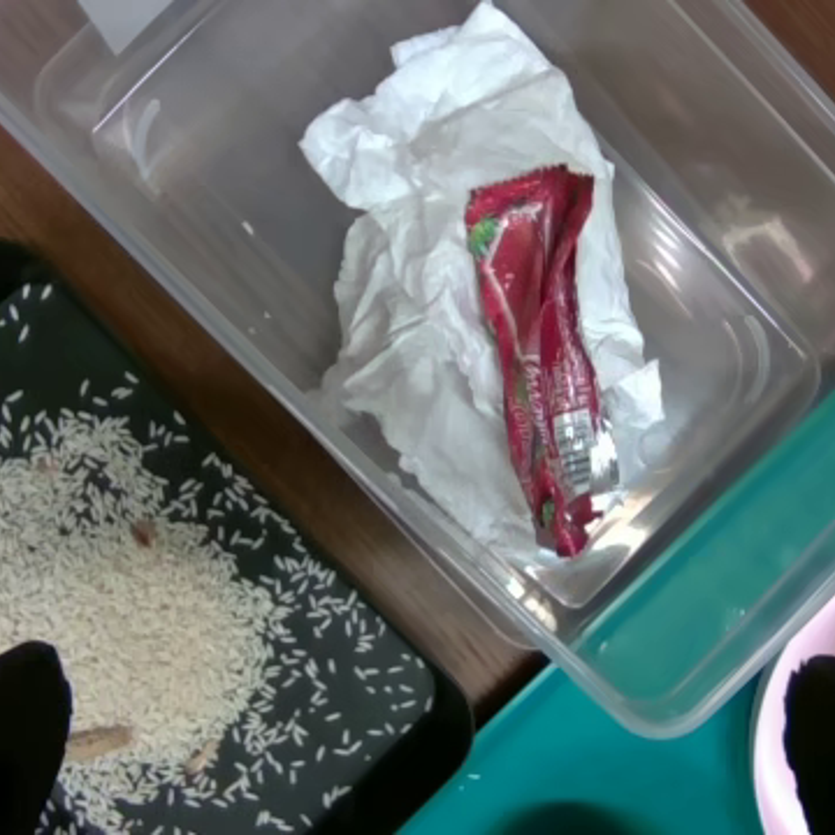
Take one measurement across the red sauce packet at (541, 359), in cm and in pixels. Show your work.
Physical size ≈ 13.7 cm
Edges: (527, 174), (557, 553)
Apparent size = √((557 − 527)² + (553 − 174)²) = 380 px
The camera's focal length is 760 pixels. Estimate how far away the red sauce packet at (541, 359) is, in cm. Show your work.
Depth = focal length × physical size ÷ apparent size = 760 × 13.7 ÷ 380 = 27.4 cm
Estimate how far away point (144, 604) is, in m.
0.31
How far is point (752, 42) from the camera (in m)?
0.24
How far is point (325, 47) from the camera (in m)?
0.32
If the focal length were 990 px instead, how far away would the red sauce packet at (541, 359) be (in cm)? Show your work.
Depth = focal length × physical size ÷ apparent size = 990 × 13.7 ÷ 380 = 35.7 cm
